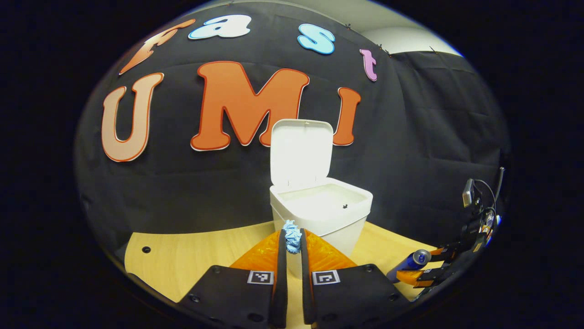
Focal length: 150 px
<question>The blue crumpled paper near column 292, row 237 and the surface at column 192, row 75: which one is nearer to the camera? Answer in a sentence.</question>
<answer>For the blue crumpled paper near column 292, row 237 versus the surface at column 192, row 75, closer to the camera is the blue crumpled paper near column 292, row 237.</answer>
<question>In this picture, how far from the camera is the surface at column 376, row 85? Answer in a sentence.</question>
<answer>From the look of it, the surface at column 376, row 85 is 0.68 meters from the camera.</answer>
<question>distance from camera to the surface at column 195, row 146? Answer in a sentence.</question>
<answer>The estimated depth of the surface at column 195, row 146 from the camera is 0.34 meters.</answer>
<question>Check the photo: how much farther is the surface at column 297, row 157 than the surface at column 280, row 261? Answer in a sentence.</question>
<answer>Along the optical axis, the surface at column 297, row 157 lies beyond the surface at column 280, row 261 by 0.33 meters.</answer>
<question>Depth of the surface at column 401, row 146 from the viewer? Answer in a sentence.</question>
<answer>From the lens, the surface at column 401, row 146 is about 0.67 meters away.</answer>
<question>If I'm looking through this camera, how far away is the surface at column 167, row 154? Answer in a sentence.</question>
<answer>The picture puts the surface at column 167, row 154 at a depth of 0.30 meters.</answer>
